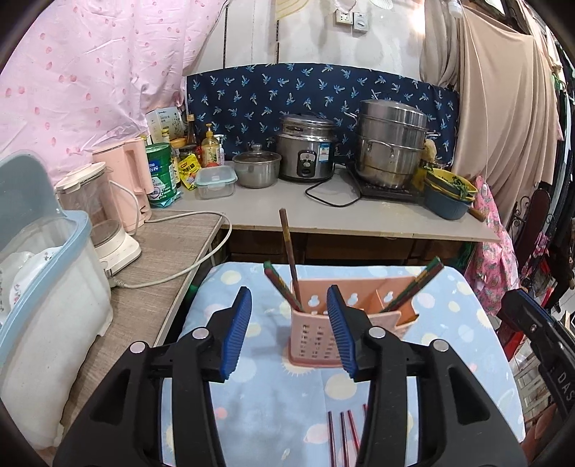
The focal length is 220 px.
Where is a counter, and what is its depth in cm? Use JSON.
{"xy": [359, 216], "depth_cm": 67.3}
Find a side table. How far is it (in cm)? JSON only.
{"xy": [151, 273], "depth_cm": 38.5}
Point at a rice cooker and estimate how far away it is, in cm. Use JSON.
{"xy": [307, 147], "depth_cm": 78.2}
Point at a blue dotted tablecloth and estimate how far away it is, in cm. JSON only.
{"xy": [273, 402], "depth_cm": 25.7}
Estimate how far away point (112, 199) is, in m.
0.40
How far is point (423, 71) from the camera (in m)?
0.82
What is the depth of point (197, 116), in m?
0.98
